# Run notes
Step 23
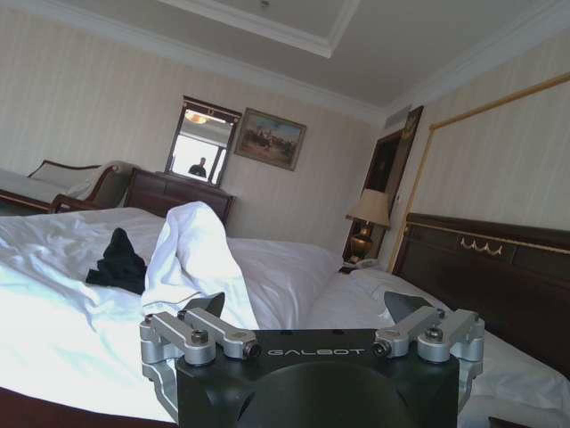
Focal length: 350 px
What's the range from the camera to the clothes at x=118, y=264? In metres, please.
1.02
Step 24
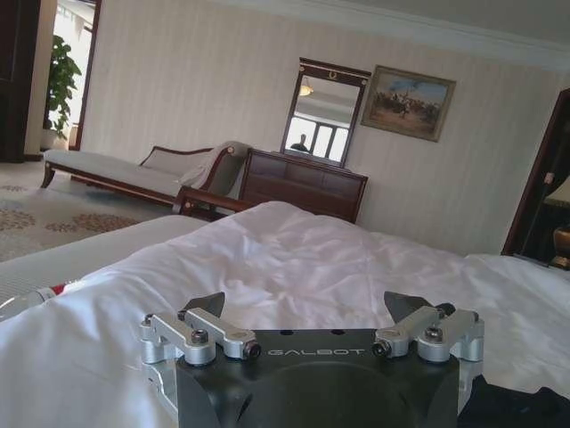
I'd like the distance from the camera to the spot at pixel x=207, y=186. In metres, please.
3.09
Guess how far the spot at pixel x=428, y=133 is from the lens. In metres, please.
3.44
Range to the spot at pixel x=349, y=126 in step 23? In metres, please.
4.40
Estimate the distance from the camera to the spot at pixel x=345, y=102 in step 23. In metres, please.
4.37
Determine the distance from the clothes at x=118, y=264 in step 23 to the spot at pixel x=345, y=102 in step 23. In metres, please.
3.90
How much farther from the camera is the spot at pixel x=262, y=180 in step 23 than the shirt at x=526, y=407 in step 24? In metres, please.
3.92
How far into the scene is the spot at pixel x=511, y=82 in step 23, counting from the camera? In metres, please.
2.10
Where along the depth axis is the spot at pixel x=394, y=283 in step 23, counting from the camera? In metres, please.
2.22
